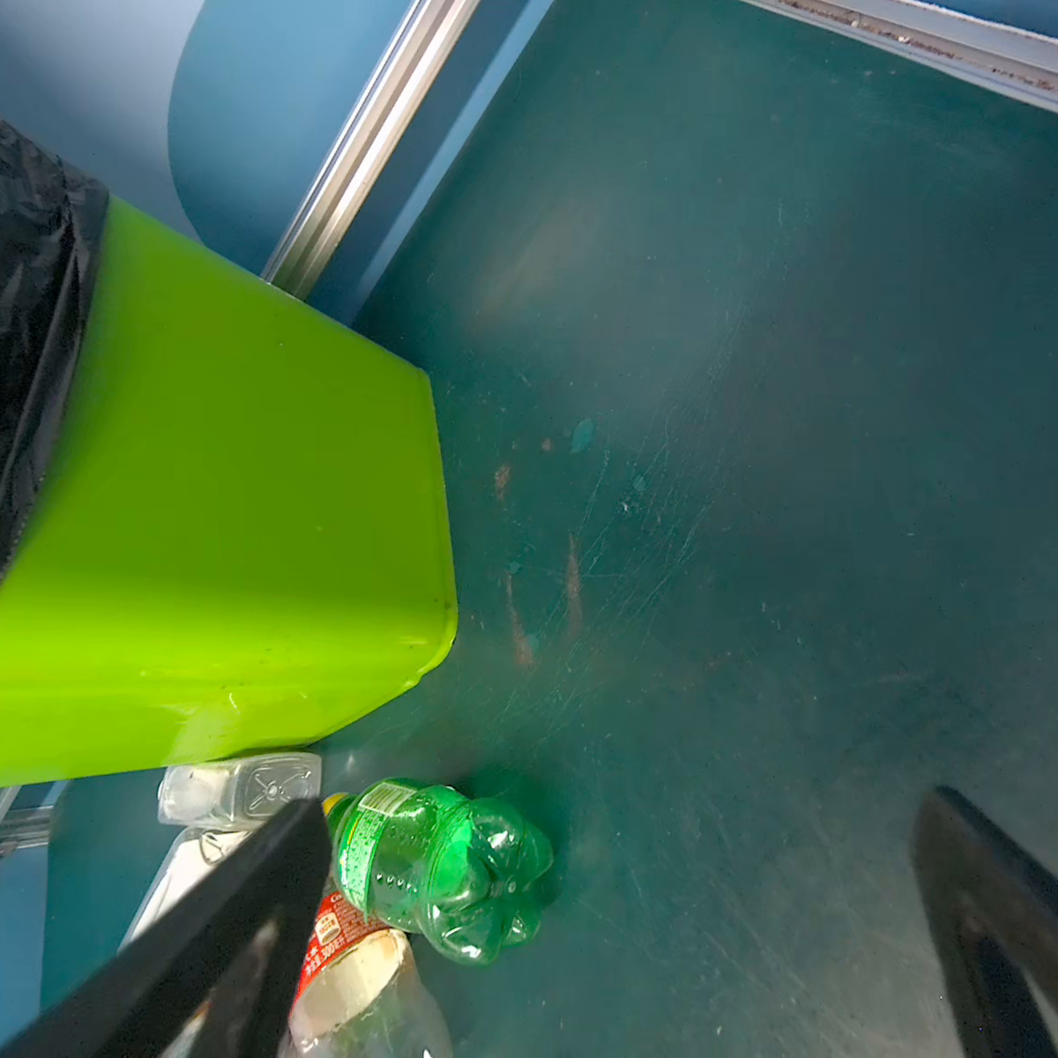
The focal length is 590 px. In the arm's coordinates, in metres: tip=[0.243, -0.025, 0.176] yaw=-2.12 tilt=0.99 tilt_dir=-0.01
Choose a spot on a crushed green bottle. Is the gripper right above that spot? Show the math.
Crushed green bottle: pixel (442, 861)
Spot straight below the gripper: (871, 753)
Error right in the picture ≈ -0.179 m
Error up in the picture ≈ -0.046 m
Picture right, in the arm's axes = (cos(yaw), sin(yaw)) = (cos(-2.12), sin(-2.12)) = (-0.522, -0.853)
Picture up, in the arm's axes = (-sin(yaw), cos(yaw)) = (0.853, -0.522)
Move = error right × picture right + error up × picture up = -0.179 × (-0.522, -0.853) + (-0.046) × (0.853, -0.522) = (0.054, 0.177) m
Target = tip + move = (0.243, -0.025) + (0.054, 0.177) = (0.297, 0.152) m
Distance to move = √(0.054² + 0.177²) = 0.185 m
Lined up (within 0.02 m)? 0.185 ≥ 0.02, so no
